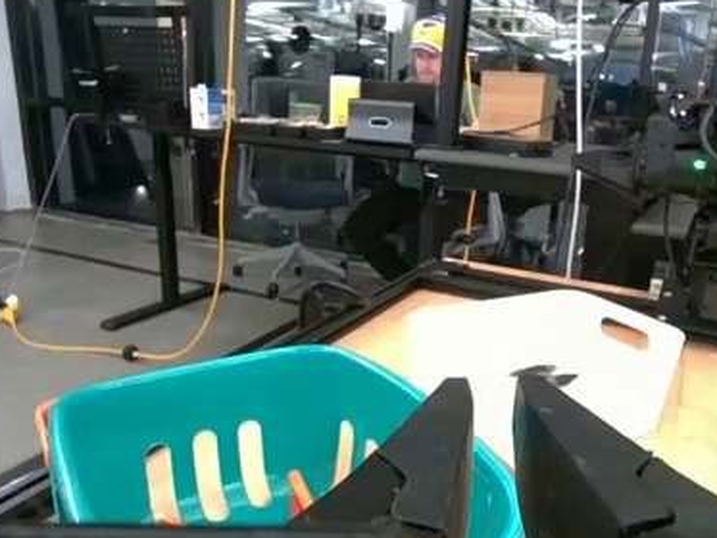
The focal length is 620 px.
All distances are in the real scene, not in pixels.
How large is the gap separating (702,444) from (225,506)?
0.354 metres

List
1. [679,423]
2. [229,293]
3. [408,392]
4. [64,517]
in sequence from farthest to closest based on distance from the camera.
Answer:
[229,293]
[679,423]
[408,392]
[64,517]

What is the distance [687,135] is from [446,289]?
0.352 m

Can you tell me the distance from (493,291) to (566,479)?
0.731 m

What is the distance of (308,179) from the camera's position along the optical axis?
3214 millimetres

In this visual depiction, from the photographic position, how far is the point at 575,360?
1.882 feet

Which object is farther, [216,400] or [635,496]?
[216,400]

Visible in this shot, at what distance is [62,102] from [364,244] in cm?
303.8

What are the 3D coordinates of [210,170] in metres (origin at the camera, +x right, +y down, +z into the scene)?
(-0.842, -0.569, 3.768)

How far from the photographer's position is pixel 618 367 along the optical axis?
1.748ft

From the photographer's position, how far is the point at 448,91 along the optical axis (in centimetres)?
123.8

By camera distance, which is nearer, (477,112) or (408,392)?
(408,392)

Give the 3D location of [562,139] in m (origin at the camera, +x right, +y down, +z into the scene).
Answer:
(0.425, -0.271, 1.268)

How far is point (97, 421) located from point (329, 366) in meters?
0.127

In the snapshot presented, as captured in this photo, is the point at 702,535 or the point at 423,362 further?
the point at 423,362

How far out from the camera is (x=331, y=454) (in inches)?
15.18

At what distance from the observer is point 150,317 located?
10.408 feet

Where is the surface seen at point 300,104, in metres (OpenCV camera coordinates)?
(-0.218, -0.643, 2.523)

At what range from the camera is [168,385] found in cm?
36.2

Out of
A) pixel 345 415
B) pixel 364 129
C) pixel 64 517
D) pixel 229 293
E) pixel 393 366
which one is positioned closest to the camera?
pixel 64 517

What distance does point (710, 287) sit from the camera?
2.146 feet

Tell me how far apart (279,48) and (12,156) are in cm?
214.0

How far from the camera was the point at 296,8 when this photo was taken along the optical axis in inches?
153.78
